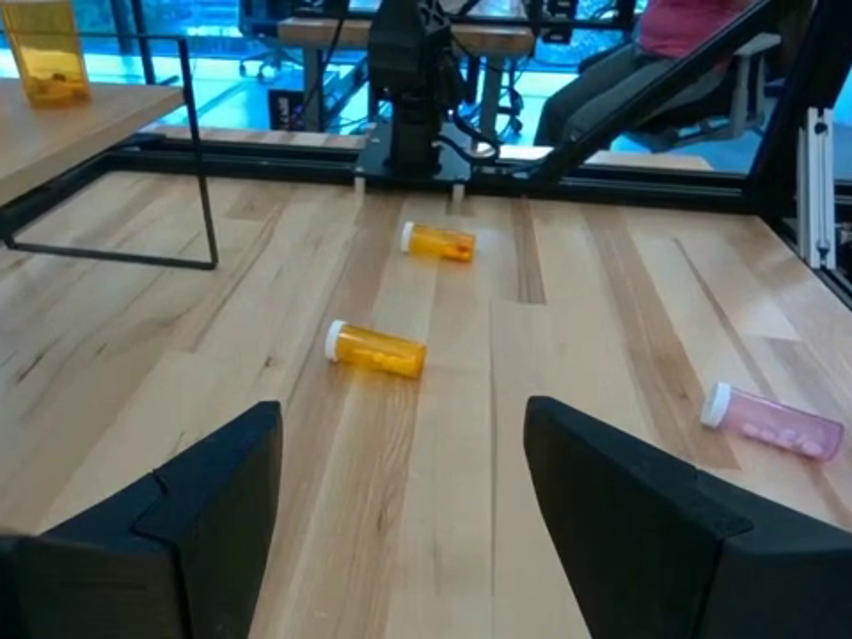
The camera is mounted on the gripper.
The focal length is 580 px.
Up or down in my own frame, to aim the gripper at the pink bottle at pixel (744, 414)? down
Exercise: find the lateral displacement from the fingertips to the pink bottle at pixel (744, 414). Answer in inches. 8.4 inches right
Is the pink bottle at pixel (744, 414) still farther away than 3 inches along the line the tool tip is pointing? yes
